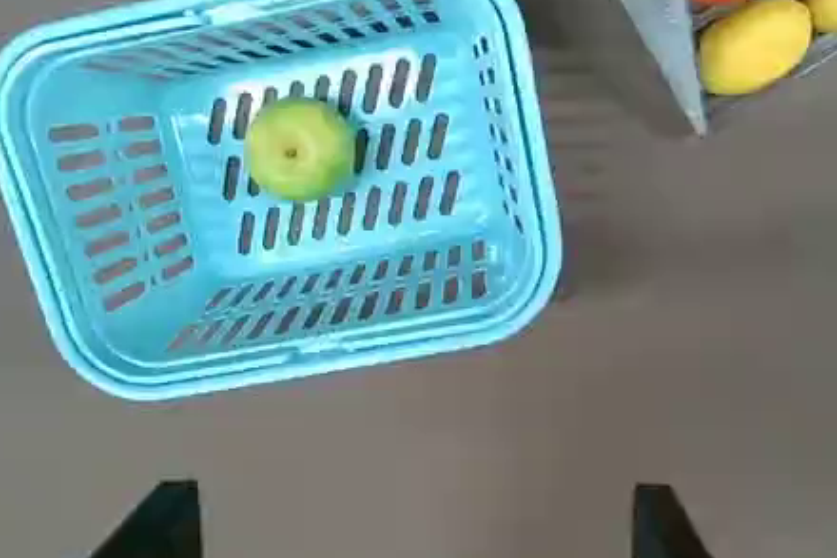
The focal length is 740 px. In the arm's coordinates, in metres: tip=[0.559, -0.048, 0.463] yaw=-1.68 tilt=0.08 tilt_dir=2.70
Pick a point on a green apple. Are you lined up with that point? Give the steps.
Green apple: pixel (301, 149)
Where the gripper would land: (474, 203)
Error right in the picture ~ -0.125 m
Error up in the picture ~ 0.049 m
Picture right, in the arm's axes = (cos(yaw), sin(yaw)) = (cos(-1.68), sin(-1.68)) = (-0.109, -0.994)
Picture up, in the arm's axes = (-sin(yaw), cos(yaw)) = (0.994, -0.109)
Move = error right * picture right + error up * picture up = -0.125 * (-0.109, -0.994) + 0.049 * (0.994, -0.109) = (0.062, 0.119) m
Target = tip + move = (0.559, -0.048) + (0.062, 0.119) = (0.621, 0.071) m
Distance to move = sqrt(0.062**2 + 0.119**2) = 0.134 m
Lined up (within 0.02 m)? 0.134 >= 0.02, so no
